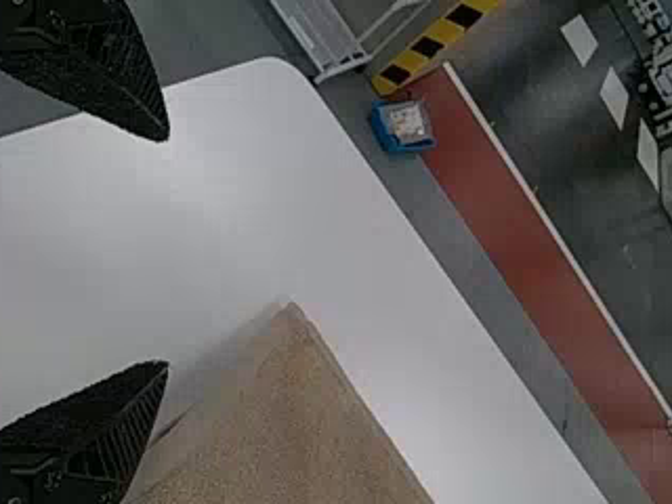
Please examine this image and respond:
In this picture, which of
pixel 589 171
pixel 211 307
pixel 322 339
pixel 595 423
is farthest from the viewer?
pixel 589 171

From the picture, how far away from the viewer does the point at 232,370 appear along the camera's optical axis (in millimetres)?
287

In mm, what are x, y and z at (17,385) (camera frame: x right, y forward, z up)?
(-151, 217, -63)

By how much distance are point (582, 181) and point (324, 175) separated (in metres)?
4.042

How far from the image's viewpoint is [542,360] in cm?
222.4

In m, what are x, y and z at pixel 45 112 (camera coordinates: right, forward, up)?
(-0.679, 1.068, 0.326)

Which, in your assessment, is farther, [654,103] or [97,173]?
[654,103]

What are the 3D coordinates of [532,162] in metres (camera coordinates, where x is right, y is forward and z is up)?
(1.400, 3.198, 0.636)

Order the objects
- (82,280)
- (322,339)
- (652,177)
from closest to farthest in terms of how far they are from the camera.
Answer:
(82,280), (322,339), (652,177)

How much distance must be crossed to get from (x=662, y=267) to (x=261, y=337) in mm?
5236

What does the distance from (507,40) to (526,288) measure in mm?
2573

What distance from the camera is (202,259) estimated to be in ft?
0.994

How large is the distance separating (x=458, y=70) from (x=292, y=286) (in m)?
3.007

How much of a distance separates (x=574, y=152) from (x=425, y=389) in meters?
4.208

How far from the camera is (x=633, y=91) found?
7.361 m

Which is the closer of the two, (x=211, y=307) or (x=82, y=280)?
(x=82, y=280)

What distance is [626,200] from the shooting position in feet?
14.819

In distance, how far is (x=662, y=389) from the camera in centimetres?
318.2

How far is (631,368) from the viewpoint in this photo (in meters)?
2.955

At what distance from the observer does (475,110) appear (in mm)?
2833

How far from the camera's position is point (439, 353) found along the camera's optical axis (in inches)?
16.61

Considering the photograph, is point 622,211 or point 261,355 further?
point 622,211

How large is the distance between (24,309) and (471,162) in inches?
99.62
